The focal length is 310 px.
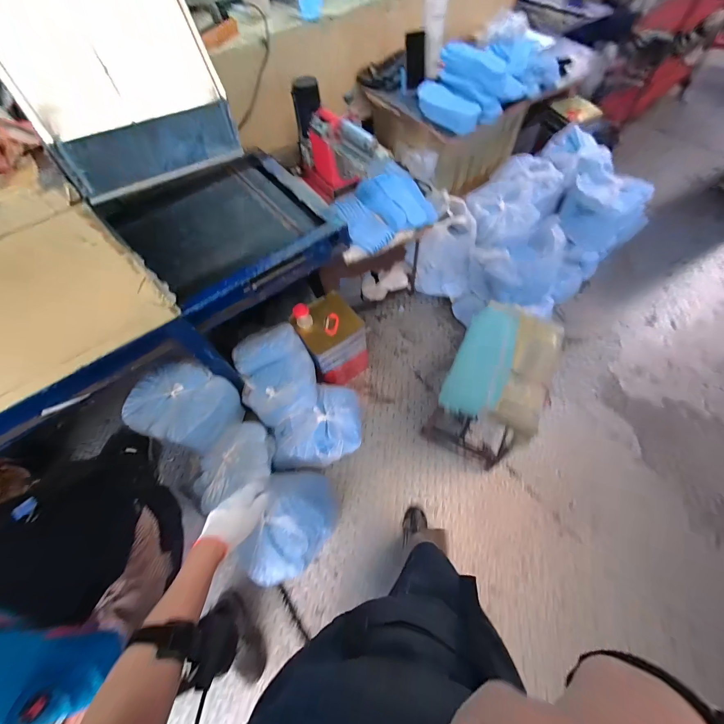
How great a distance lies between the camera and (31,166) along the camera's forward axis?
570mm

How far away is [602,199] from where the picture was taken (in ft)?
4.66

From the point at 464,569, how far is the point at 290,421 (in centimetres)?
83.5

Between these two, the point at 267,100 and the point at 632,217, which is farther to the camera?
the point at 632,217

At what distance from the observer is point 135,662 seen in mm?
324

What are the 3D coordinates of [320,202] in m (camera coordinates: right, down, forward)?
(-0.141, -0.536, 1.045)

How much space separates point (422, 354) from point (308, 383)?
0.61m

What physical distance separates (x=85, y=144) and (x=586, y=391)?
1.76 metres

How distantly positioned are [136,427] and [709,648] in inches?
78.94

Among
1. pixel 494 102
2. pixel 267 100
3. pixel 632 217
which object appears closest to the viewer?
pixel 494 102

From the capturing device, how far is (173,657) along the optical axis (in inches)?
13.59

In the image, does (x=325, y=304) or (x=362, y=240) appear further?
(x=325, y=304)

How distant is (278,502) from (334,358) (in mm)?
559

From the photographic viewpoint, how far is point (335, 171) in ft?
3.49

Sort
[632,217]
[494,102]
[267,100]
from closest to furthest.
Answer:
[494,102]
[267,100]
[632,217]

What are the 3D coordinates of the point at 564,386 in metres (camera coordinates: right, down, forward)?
(0.908, 0.111, 1.399)

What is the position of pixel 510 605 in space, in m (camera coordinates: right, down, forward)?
(0.510, 0.837, 1.072)

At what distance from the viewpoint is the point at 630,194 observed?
1.38 meters

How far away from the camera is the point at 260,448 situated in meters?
1.16

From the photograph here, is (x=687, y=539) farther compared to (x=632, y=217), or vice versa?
(x=632, y=217)

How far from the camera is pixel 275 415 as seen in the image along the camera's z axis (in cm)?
120.3

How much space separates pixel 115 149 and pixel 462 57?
1102 millimetres

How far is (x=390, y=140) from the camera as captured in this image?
1340mm
